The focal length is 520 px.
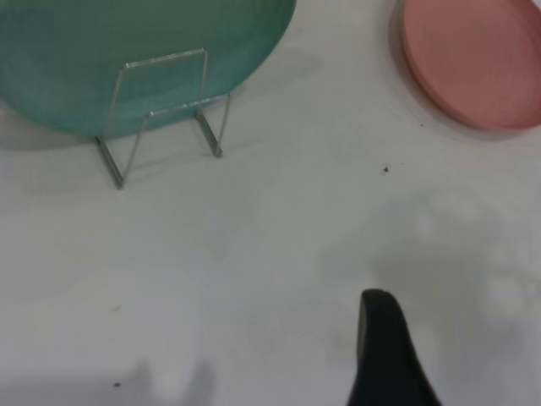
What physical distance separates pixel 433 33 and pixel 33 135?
405mm

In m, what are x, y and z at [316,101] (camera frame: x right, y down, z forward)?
(0.038, -0.102, 0.491)

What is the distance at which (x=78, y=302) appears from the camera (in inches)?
14.52

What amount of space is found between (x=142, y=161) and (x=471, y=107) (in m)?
0.337

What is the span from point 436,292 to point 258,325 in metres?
0.168

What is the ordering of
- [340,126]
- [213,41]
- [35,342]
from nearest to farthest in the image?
[35,342], [213,41], [340,126]

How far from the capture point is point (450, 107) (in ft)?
1.705

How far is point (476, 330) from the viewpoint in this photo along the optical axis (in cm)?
46.3

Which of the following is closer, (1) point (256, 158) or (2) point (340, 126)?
(1) point (256, 158)

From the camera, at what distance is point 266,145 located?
45.8 cm

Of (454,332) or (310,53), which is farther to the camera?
(310,53)

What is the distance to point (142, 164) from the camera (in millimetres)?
417

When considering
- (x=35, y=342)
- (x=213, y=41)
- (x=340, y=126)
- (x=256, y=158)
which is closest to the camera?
(x=35, y=342)

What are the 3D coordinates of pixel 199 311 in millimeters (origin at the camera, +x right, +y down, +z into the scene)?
(-58, 78, 392)

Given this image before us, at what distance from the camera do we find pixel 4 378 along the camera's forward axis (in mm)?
340

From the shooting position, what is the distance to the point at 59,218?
0.384m

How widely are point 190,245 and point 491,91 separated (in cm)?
36.3

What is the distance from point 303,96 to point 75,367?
29.9 centimetres

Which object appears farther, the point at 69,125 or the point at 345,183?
the point at 345,183

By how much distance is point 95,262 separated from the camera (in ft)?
1.250

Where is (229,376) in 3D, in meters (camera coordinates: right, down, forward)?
(-0.035, 0.124, 0.384)

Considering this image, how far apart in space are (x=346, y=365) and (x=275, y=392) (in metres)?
0.063

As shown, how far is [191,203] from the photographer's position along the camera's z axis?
0.419 meters
